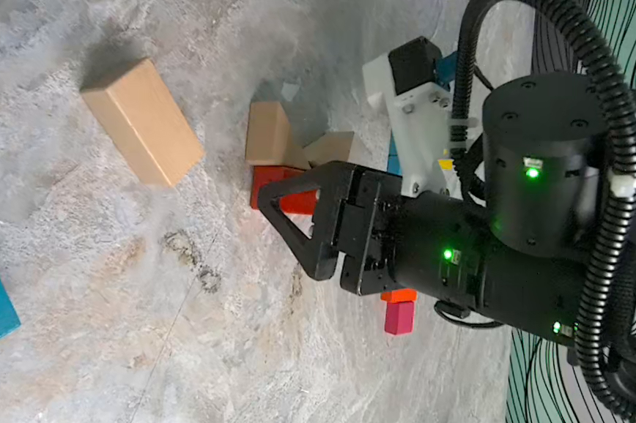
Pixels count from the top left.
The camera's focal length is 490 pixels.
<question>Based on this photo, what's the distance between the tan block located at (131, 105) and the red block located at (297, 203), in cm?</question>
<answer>13.1</answer>
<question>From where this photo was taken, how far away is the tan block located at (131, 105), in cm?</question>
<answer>24.9</answer>
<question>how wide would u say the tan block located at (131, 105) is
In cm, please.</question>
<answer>3.8</answer>
